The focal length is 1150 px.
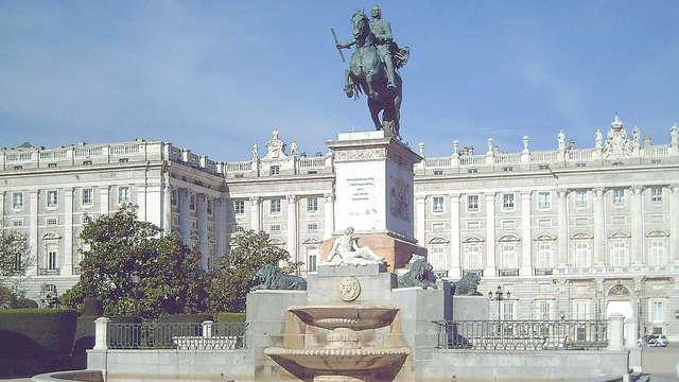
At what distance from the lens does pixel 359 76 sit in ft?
87.0

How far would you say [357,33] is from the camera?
26.4m

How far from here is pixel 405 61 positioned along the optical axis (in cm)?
2734

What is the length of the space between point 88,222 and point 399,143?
36.1 metres

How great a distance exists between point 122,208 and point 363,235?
3864 centimetres

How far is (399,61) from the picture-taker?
89.5 ft

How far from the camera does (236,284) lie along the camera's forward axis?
205ft

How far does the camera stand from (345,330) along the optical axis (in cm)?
2433

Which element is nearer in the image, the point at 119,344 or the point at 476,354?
the point at 476,354

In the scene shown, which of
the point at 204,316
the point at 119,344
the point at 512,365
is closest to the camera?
the point at 512,365

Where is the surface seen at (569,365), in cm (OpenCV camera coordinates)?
(451, 343, 2264)

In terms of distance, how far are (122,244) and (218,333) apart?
27.0 metres

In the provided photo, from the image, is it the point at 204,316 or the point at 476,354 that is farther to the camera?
the point at 204,316

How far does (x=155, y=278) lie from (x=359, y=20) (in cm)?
3277

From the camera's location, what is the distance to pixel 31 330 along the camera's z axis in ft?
131

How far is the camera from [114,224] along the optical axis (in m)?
57.7

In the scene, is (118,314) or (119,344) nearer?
(119,344)

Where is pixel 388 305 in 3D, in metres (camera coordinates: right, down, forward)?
(1.04, 2.40, 24.22)

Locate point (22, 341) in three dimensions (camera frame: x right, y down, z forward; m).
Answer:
(-10.94, 5.19, 39.81)

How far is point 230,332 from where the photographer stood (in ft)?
89.5

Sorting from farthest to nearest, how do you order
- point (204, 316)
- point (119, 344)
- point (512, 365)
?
1. point (204, 316)
2. point (119, 344)
3. point (512, 365)

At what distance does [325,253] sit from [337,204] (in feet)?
3.70

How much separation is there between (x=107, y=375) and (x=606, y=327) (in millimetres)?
11257
